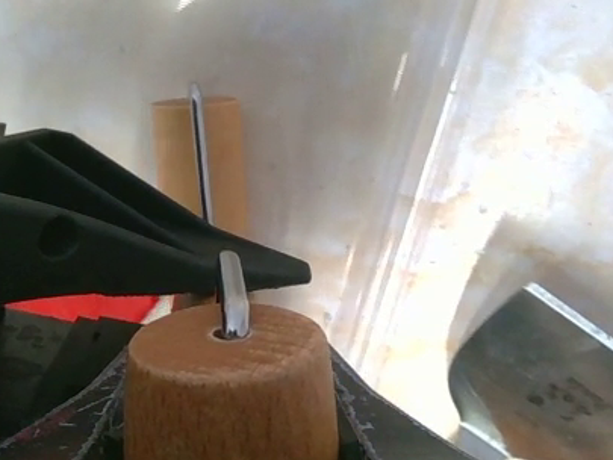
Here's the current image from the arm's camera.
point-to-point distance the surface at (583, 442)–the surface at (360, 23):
0.169 metres
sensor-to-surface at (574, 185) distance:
0.229 metres
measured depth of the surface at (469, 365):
0.242 metres
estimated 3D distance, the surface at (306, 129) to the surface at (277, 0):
0.045 metres
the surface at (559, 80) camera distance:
0.219 metres
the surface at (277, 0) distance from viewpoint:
0.224 metres
